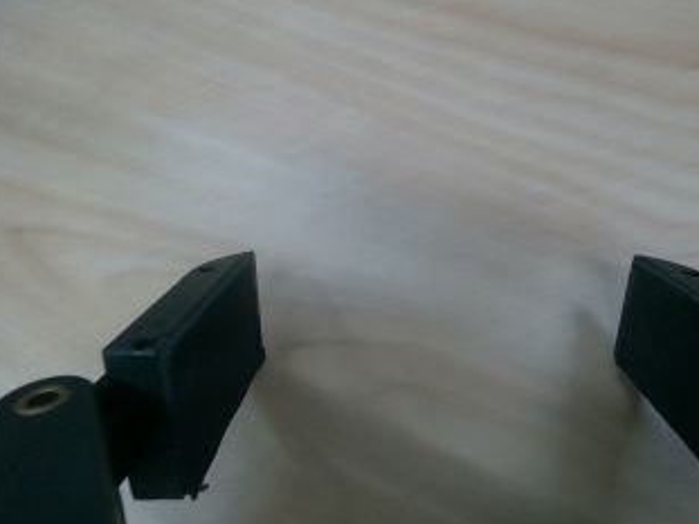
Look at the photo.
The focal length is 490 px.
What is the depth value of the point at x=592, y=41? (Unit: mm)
Approx. 141 millimetres.
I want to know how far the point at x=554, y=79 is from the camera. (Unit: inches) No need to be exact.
Approx. 5 inches.
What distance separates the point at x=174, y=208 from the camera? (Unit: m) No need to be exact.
Approx. 0.13 metres.
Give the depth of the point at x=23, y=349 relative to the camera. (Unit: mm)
Approx. 123 millimetres.
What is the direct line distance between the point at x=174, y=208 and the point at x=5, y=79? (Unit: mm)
Approx. 74 millimetres.
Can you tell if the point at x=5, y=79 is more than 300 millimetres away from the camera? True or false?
False.
